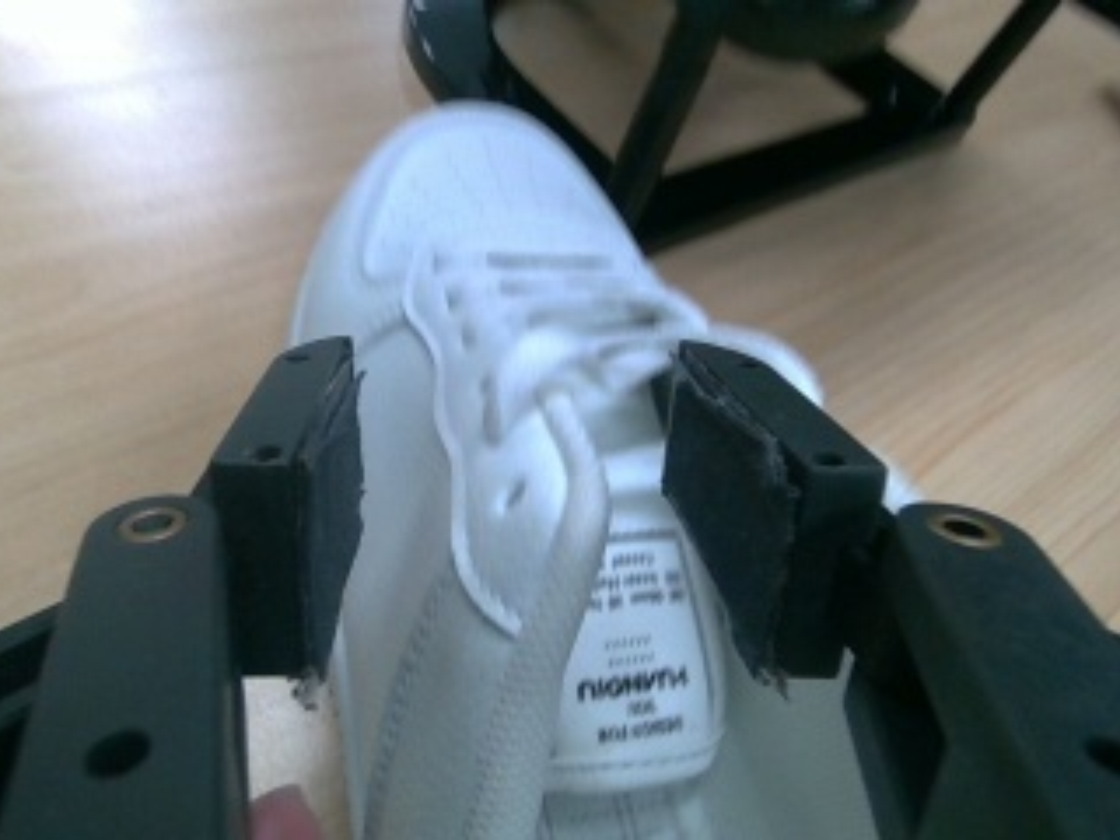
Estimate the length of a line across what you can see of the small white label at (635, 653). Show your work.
Real span: about 4.0 cm
Edges: (635, 537), (635, 785)
Span in pixels = 785 - 537 = 248 px
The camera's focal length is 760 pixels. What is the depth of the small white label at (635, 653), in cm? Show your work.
Depth = focal length * real span / span in pixels = 760 * 4.0 / 248 = 12.3 cm
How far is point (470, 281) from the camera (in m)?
0.160
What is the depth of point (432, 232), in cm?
18.3
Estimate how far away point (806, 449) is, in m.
0.079
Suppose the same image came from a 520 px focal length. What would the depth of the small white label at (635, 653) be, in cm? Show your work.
Depth = focal length * real span / span in pixels = 520 * 4.0 / 248 = 8.4 cm
